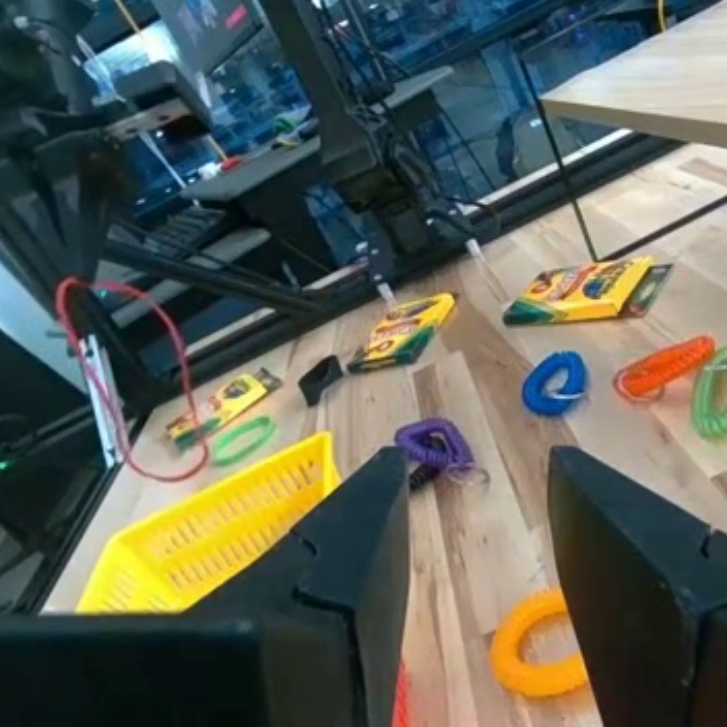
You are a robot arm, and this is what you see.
**A robot computes the horizontal offset from the orange coil located at (672, 362) to the purple coil located at (416, 434) in image pixels, with x increasing rightward. Is that offset positive or negative?**
negative

**The orange coil located at (672, 362) would vanish from the frame earliest under a pan in which direction, left or right?**
left

**Rotate the picture 90 degrees clockwise. Does the green coil located at (713, 424) end up below or above the purple coil located at (416, 434)?**
below

**If you stood in front of the camera, facing it, which way, left or right, would you turn your head to look straight at the green coil located at (713, 424)?**
left

